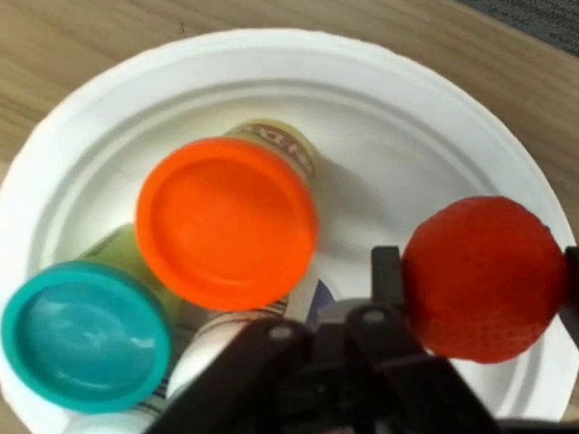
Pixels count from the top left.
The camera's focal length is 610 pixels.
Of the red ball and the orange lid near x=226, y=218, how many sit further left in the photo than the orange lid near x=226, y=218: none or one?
none

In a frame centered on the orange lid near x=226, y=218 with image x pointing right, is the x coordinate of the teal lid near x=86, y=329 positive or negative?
negative

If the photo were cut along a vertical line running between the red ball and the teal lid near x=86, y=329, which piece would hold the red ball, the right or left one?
right

